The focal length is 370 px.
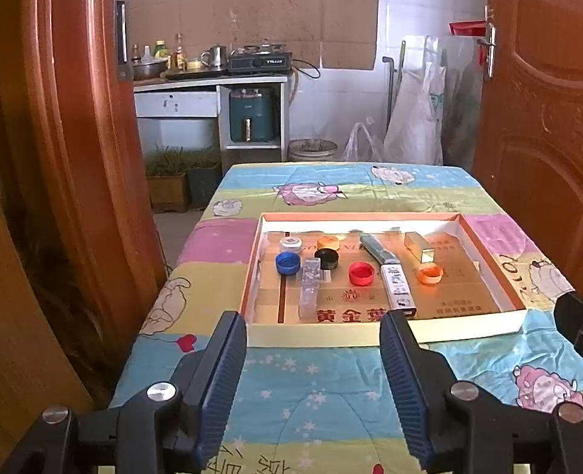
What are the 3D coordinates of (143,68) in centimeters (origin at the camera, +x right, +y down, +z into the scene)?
(-80.8, -88.9, 172.8)

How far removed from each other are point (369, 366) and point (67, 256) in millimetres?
295

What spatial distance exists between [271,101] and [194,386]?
190.5 cm

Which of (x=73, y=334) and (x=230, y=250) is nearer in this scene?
(x=73, y=334)

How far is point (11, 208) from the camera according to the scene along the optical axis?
25.8 cm

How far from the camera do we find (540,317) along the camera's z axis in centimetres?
35.9

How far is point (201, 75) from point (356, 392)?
1.749m

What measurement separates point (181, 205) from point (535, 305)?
191.7cm

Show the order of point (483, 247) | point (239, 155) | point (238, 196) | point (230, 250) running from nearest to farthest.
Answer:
point (483, 247), point (230, 250), point (238, 196), point (239, 155)

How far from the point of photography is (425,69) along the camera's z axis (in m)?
1.388

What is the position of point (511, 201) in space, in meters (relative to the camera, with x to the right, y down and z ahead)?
(0.650, -0.100, 0.957)

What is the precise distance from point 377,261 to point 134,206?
29.8 cm

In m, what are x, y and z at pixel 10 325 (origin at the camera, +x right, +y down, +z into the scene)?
(-0.194, 0.062, 0.195)

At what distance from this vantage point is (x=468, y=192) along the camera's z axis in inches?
26.49

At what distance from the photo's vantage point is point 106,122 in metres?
0.302

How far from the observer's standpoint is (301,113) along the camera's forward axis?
7.192 feet

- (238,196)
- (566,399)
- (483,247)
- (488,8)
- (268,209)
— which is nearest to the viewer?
(566,399)

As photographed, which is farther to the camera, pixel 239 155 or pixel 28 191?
pixel 239 155

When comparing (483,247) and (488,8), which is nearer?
(483,247)

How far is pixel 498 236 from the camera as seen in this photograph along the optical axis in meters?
0.524

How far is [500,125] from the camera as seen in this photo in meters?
0.986

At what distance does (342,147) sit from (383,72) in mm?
546

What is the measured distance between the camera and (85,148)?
0.283 meters
